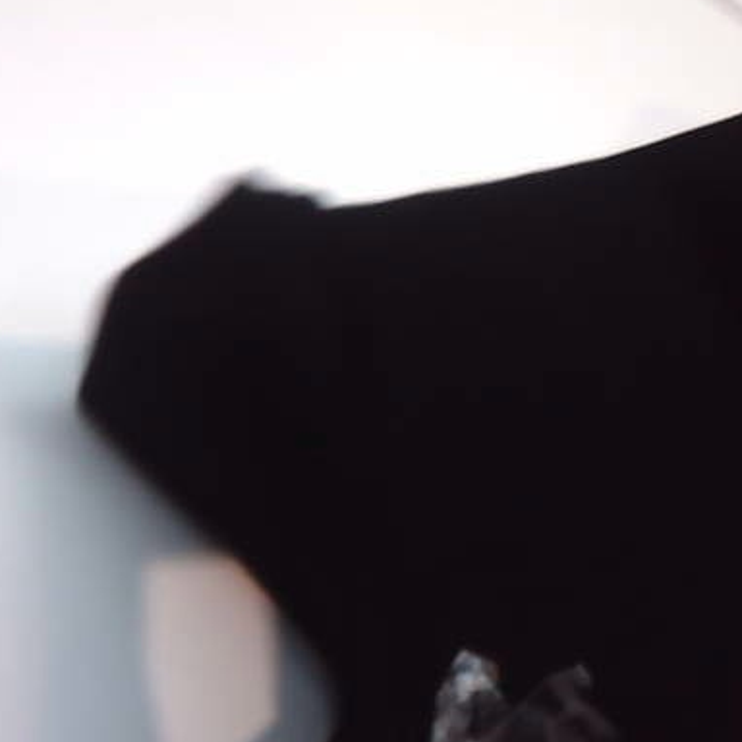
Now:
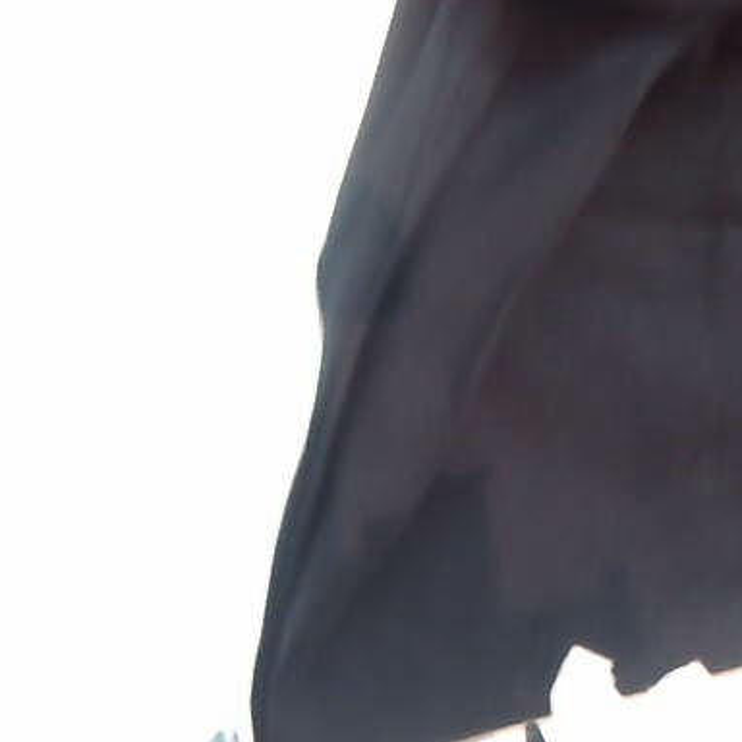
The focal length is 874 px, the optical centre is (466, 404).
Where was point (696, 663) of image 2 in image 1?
out of view
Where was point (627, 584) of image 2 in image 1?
out of view
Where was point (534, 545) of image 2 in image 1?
out of view
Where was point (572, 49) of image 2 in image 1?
out of view
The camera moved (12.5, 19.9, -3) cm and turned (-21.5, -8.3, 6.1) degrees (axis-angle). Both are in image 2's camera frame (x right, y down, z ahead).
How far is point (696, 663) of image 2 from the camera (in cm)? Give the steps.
Same point in image 1: out of view, so can't triangulate
Depth ≈ 24.5 cm
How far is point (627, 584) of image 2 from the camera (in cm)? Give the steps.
Same point in image 1: out of view, so can't triangulate
Depth ≈ 23.4 cm
